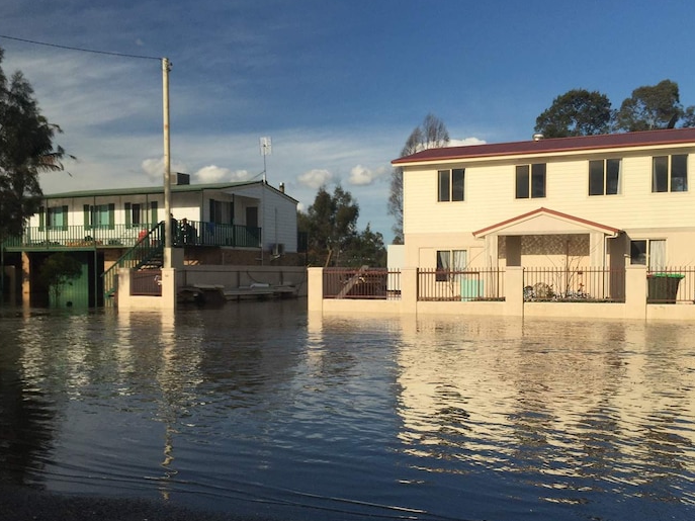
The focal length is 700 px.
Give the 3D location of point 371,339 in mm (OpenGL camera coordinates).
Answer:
(584, -1890, -16664)

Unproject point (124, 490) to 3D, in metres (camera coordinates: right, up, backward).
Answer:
(-1.83, -1.89, -5.76)

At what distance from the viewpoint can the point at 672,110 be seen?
62.1 meters

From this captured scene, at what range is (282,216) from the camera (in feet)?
147

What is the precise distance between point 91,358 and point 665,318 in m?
16.6

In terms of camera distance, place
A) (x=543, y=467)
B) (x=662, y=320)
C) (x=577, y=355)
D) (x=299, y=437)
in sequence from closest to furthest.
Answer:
(x=543, y=467), (x=299, y=437), (x=577, y=355), (x=662, y=320)

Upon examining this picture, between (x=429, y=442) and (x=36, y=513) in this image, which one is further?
(x=429, y=442)

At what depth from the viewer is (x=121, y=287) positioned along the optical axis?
2990 centimetres

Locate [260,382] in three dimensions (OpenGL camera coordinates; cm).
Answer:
(-133, -188, -1070)

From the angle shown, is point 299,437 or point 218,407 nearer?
point 299,437

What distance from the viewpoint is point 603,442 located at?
23.2 feet

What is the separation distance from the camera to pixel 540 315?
899 inches

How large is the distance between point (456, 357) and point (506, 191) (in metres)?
16.6

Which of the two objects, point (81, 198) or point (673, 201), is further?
point (81, 198)

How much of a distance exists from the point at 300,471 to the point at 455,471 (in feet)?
4.52

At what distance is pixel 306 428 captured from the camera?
25.6 feet

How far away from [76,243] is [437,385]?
32.8 meters

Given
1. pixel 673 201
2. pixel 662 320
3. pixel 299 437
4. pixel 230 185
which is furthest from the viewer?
pixel 230 185

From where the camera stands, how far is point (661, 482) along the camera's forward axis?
5.82 m

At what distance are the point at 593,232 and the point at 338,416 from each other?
19.8m

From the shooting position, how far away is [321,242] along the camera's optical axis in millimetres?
61016

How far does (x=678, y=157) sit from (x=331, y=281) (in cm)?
1393

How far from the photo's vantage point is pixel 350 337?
56.4ft
